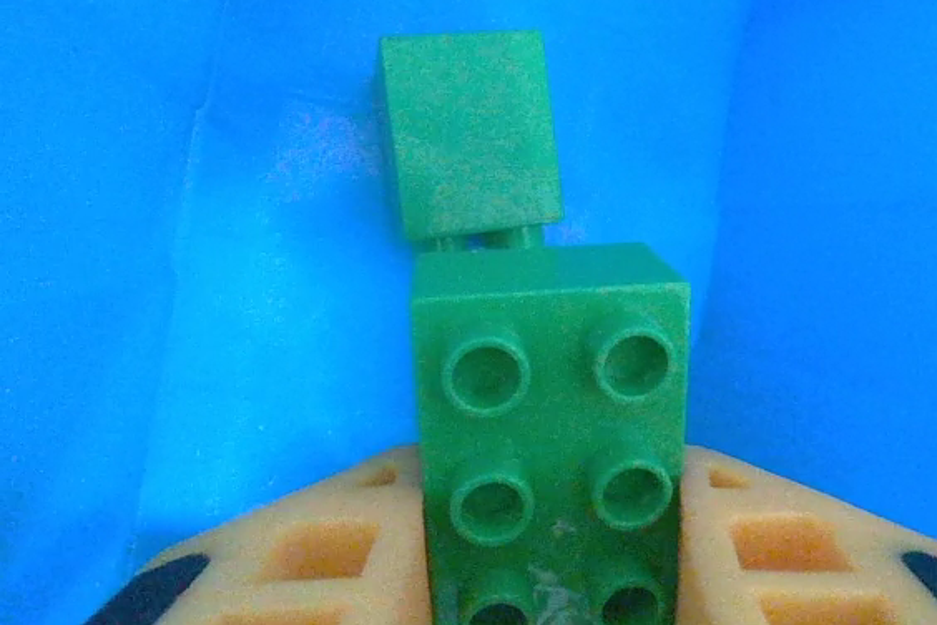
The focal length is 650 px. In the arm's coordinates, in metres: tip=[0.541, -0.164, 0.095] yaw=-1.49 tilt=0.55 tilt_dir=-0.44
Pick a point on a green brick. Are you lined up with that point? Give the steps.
Green brick: at (552, 411)
Spot straight below the gripper: (548, 489)
Offset right in the picture ≈ -0.006 m
Offset up in the picture ≈ 0.017 m
Picture right, in the arm's axes = (cos(yaw), sin(yaw)) = (cos(-1.49), sin(-1.49)) = (0.081, -0.997)
Picture up, in the arm's axes = (-sin(yaw), cos(yaw)) = (0.997, 0.081)
Move = offset right × picture right + offset up × picture up = -0.006 × (0.081, -0.997) + 0.017 × (0.997, 0.081) = (0.016, 0.007) m
Target = tip + move = (0.541, -0.164) + (0.016, 0.007) = (0.557, -0.157) m
Length of the move = √(0.016² + 0.007²) = 0.017 m
Lined up (within 0.02 m)? 0.017 < 0.02, so yes
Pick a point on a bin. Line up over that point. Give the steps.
Bin: at (864, 177)
Spot straight below the gripper: (548, 489)
Offset right in the picture ≈ 0.066 m
Offset up in the picture ≈ 0.049 m
Picture right, in the arm's axes = (cos(yaw), sin(yaw)) = (cos(-1.49), sin(-1.49)) = (0.081, -0.997)
Picture up, in the arm's axes = (-sin(yaw), cos(yaw)) = (0.997, 0.081)
Move = offset right × picture right + offset up × picture up = 0.066 × (0.081, -0.997) + 0.049 × (0.997, 0.081) = (0.054, -0.062) m
Target = tip + move = (0.541, -0.164) + (0.054, -0.062) = (0.595, -0.226) m
Length of the move = √(0.054² + (-0.062)²) = 0.082 m
Lined up to begin with (within 0.02 m)? 0.082 ≥ 0.02, so no
